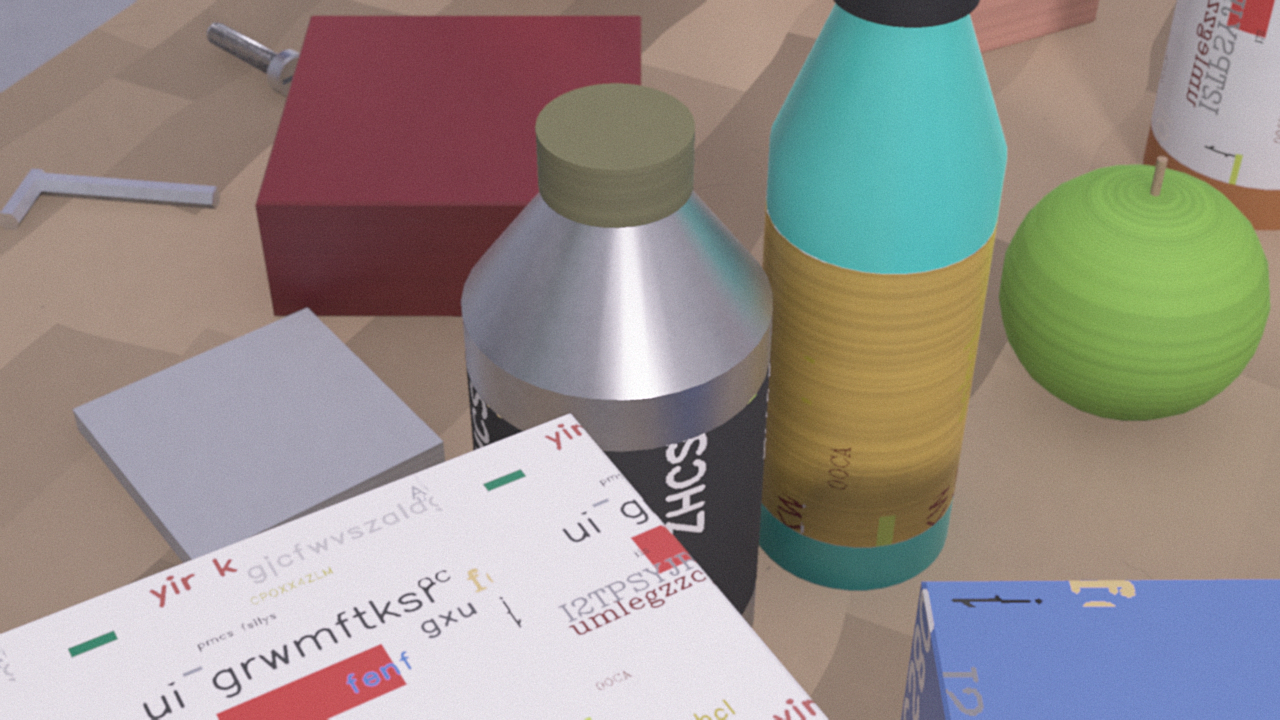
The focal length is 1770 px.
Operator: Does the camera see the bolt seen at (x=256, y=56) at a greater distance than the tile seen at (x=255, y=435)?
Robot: yep
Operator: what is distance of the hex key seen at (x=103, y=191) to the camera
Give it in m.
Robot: 0.544 m
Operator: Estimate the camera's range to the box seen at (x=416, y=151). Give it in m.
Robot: 0.496 m
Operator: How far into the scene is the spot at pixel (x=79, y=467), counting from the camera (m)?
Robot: 0.456 m
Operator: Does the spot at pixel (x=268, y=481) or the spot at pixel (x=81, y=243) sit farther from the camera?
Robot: the spot at pixel (x=81, y=243)
